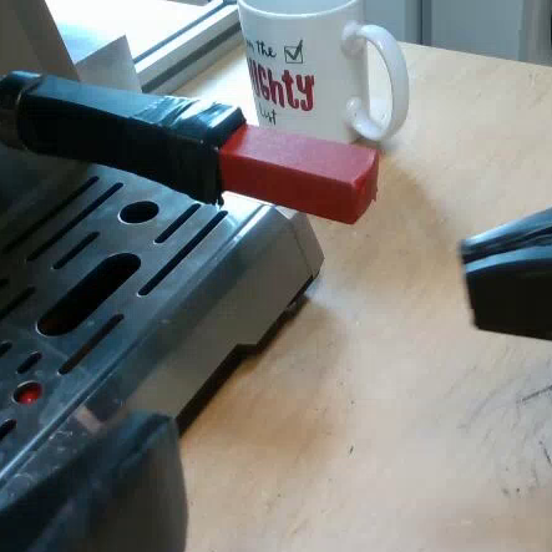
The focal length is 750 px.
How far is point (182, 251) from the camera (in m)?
0.349
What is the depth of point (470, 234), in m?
0.444
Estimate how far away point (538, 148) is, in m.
0.511
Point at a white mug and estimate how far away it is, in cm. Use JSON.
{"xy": [305, 29], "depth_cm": 45.8}
